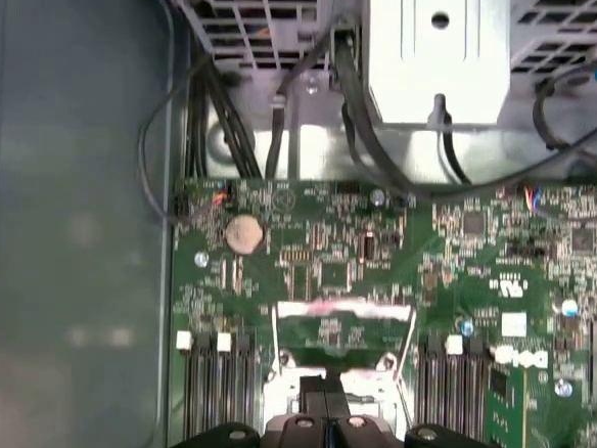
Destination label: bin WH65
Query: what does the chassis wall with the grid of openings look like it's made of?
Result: Metal, by the look of it
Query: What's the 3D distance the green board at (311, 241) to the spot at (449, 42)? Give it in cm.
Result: approximately 11.7 cm
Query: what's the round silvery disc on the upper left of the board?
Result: A coin cell battery
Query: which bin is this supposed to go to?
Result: It should go to bin WH65.
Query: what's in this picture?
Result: An opened electronics chassis seen from above, with a circuit board, cables and memory-type slots, and a black gripper reaching in at the bottom edge.
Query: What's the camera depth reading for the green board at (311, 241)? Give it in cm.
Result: approximately 21.9 cm
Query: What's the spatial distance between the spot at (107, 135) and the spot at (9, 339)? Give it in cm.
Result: approximately 8.1 cm
